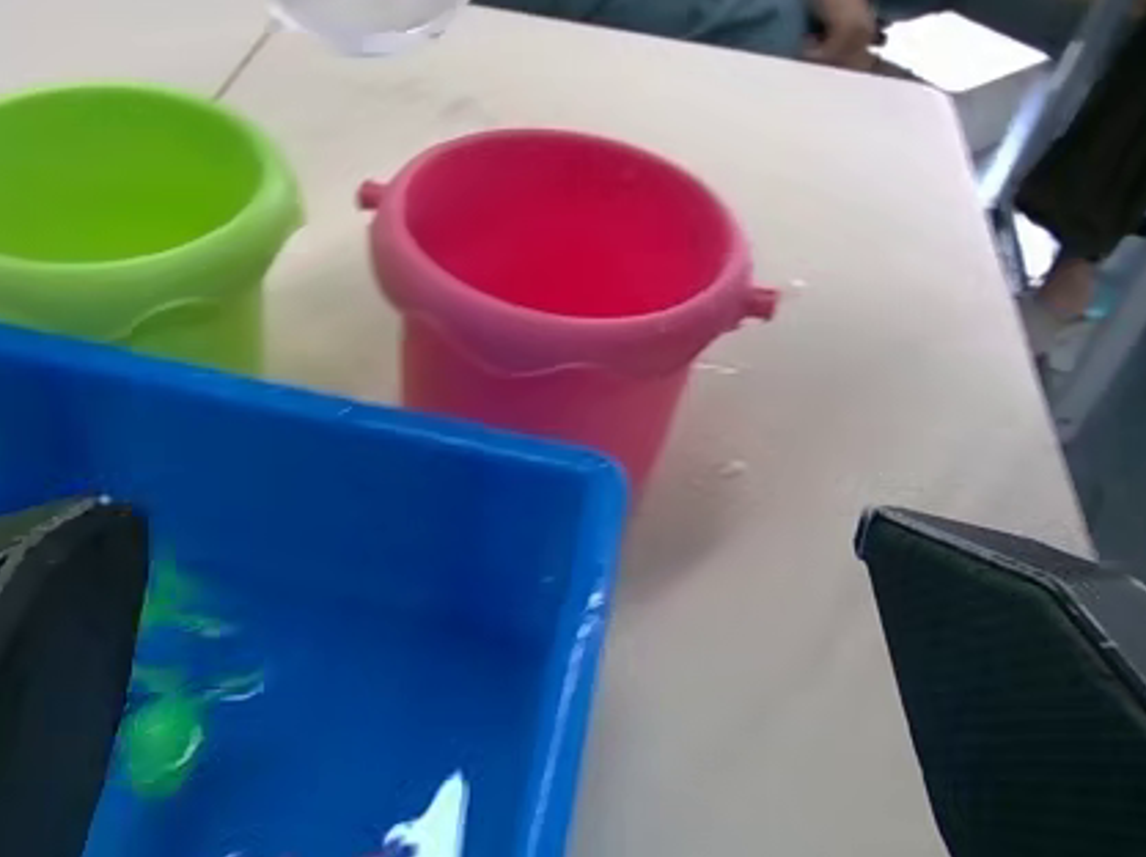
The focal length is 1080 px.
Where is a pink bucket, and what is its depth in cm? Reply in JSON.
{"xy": [548, 333], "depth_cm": 29.1}
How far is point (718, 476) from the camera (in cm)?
39.2
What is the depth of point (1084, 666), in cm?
6.9
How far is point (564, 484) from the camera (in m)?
0.259
